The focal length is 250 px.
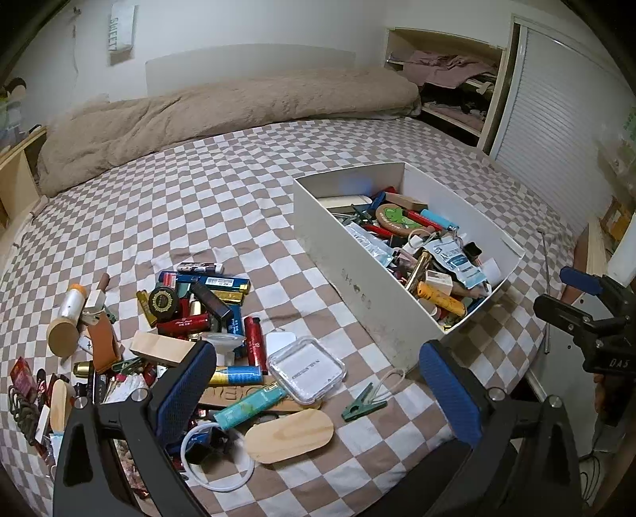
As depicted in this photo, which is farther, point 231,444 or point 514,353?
point 514,353

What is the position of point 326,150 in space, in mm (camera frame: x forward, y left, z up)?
(716, -33, 392)

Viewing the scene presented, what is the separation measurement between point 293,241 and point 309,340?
7.69 inches

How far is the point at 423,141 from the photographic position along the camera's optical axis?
88.8 centimetres

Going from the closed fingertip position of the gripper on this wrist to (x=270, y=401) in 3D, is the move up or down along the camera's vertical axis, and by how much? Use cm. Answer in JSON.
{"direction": "down", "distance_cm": 10.1}

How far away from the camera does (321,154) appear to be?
693 millimetres

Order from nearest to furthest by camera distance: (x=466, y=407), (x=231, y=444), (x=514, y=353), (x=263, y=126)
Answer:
(x=466, y=407), (x=231, y=444), (x=514, y=353), (x=263, y=126)

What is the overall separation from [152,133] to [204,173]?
0.423 metres

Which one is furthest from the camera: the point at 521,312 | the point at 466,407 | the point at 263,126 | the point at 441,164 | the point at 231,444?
the point at 263,126

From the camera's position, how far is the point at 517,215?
562 mm

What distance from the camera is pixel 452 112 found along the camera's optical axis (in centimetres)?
99.0

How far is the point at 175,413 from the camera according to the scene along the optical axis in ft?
0.217

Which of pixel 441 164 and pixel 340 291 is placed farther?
pixel 441 164

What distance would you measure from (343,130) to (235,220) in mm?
684

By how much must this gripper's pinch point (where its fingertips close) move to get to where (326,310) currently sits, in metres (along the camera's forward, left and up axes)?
(0.207, -0.016, -0.017)

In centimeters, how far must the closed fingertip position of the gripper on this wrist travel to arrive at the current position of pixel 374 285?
15.0

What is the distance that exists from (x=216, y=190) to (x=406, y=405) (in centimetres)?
57.3

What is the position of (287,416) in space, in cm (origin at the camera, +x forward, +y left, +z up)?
(21.1, 2.7, -14.2)

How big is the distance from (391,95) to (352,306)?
1.181 metres

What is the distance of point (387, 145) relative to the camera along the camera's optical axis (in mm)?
802

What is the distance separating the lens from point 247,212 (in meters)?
0.477

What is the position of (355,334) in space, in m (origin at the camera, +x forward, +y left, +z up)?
(0.316, -0.052, -0.082)

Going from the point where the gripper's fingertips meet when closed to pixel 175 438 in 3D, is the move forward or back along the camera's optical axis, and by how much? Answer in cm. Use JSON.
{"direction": "back", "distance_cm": 6.8}

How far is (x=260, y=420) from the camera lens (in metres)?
0.225

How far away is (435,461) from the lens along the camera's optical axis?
0.641 feet

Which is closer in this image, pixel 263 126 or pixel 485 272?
pixel 485 272

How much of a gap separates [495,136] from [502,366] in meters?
1.156
